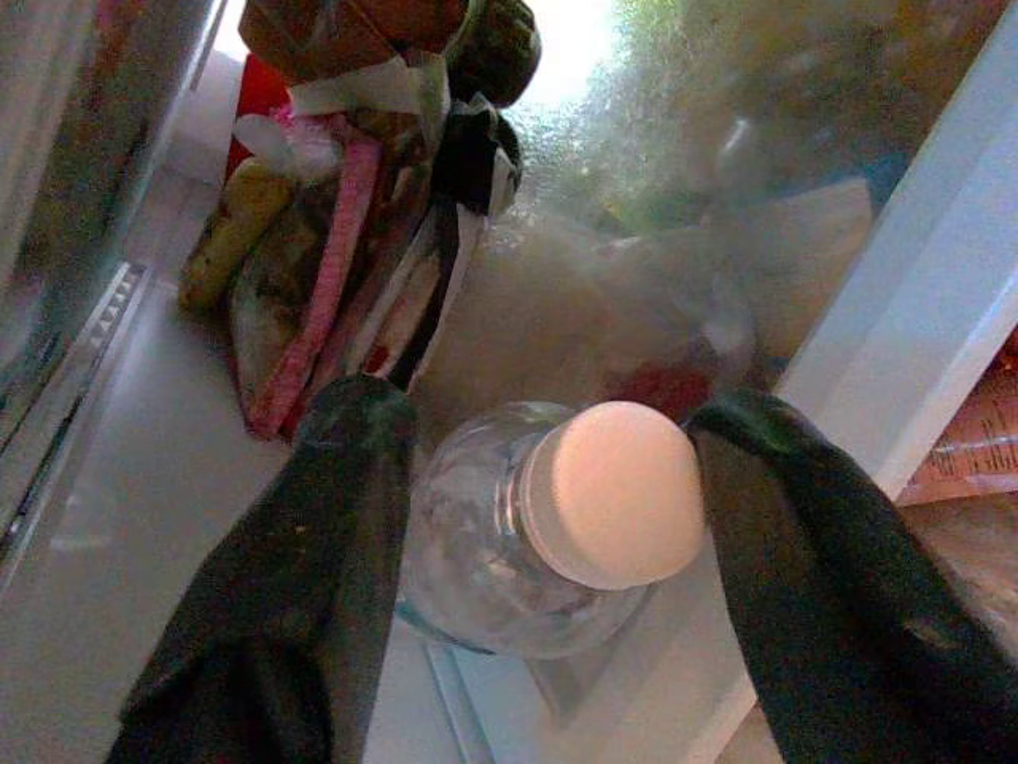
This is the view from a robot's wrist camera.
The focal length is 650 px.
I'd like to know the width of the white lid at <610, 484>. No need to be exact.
3 cm
